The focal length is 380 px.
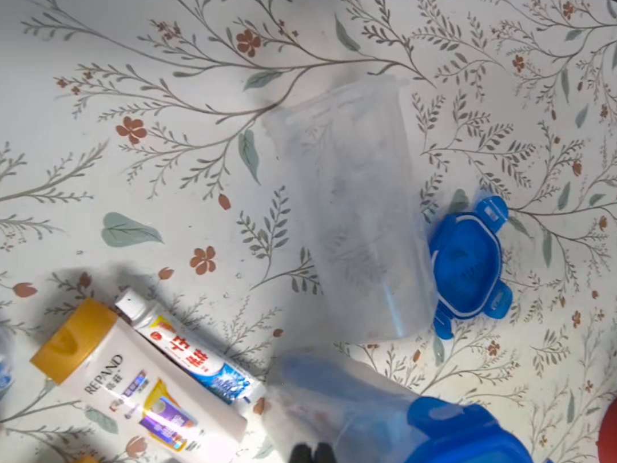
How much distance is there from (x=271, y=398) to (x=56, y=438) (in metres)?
0.120

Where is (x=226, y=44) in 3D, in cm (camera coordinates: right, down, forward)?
(-5.1, -10.8, 24.3)

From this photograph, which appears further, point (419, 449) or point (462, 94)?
point (462, 94)

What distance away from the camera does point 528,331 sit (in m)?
0.377

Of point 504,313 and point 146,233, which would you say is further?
point 504,313

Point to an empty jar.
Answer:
[361,210]

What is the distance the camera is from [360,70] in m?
0.286

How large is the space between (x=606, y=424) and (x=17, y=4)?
627mm

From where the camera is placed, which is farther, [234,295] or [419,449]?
[234,295]

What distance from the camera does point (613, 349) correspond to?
0.444 m

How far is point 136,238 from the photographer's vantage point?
22.2 centimetres

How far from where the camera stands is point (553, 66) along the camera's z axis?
0.383 metres

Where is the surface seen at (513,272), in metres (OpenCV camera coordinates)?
(0.195, 0.037, 0.365)

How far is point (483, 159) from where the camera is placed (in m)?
0.343

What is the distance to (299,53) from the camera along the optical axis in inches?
10.41

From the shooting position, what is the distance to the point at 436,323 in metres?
0.312

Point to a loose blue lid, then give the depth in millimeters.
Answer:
[467, 265], 336 millimeters

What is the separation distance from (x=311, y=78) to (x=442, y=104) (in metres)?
0.121

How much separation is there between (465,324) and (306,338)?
156mm
